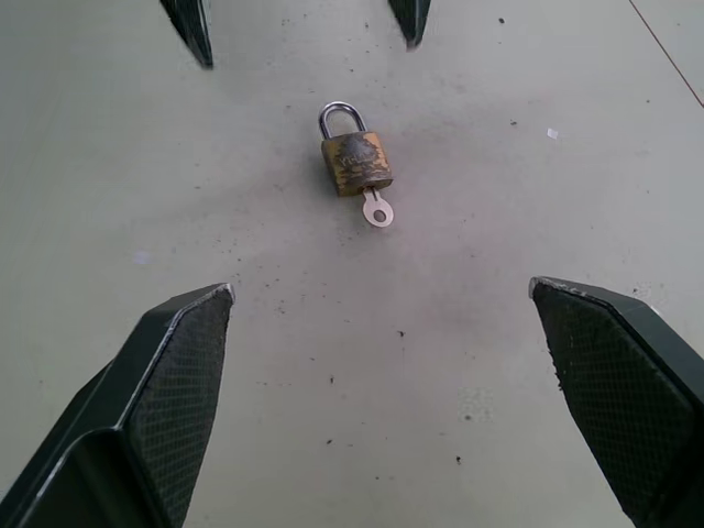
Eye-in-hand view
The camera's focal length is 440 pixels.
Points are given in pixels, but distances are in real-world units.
How far off is the spot at pixel (403, 227) from the spot at pixel (512, 146)? around 3 inches
depth from camera for the key @ (376, 211) around 7 inches
the spot at pixel (656, 436) vs the padlock @ (355, 163), which is further away the padlock @ (355, 163)
Where along the depth axis is the spot at pixel (231, 199), counting from the camera? around 7 inches
Determine the distance from the key @ (376, 211) to the spot at pixel (191, 202). around 3 inches
Next, the distance between the spot at pixel (231, 199) and the padlock @ (355, 163). around 2 inches
Between the spot at pixel (310, 295) and the spot at pixel (512, 146), which is at greater depth? the spot at pixel (512, 146)
How far are the spot at pixel (656, 436) and the spot at pixel (310, 295) from each other? around 5 inches
